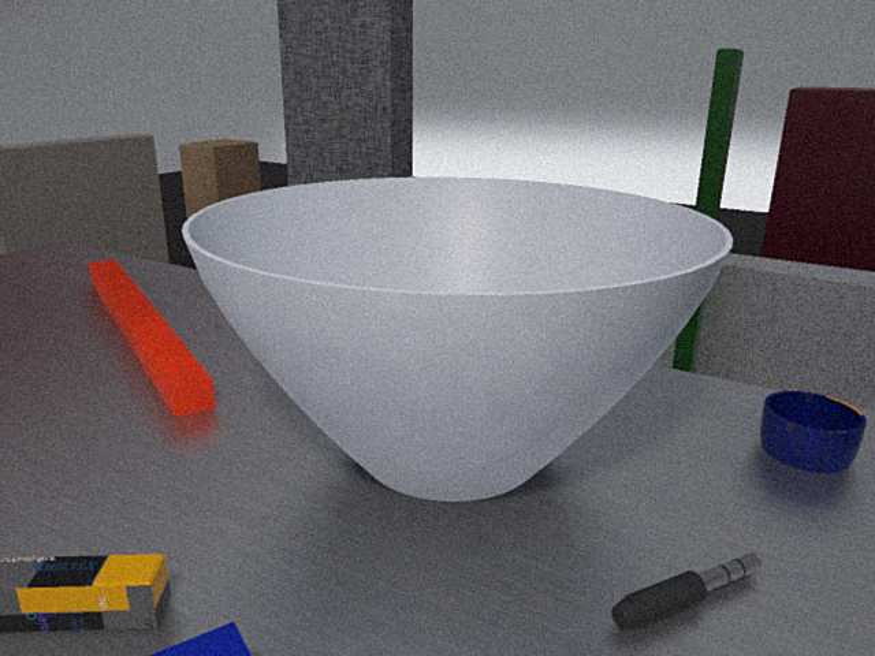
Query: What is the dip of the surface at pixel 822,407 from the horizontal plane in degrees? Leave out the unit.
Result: 89
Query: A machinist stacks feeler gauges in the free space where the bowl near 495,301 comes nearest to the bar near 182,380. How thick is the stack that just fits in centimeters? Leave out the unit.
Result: 6
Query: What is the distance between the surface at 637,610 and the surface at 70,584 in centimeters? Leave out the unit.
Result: 18
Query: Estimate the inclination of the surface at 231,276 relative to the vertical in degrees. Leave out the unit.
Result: 16
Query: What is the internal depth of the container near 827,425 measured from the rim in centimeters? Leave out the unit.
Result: 2
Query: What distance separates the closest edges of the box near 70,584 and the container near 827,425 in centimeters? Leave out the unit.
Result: 27
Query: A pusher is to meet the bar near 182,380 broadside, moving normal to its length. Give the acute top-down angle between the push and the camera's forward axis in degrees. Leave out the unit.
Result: 57
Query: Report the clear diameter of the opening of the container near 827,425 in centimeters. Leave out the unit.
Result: 4
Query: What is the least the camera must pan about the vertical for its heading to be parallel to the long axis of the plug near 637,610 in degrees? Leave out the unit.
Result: 63
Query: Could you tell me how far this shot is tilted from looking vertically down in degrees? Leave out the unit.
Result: 70
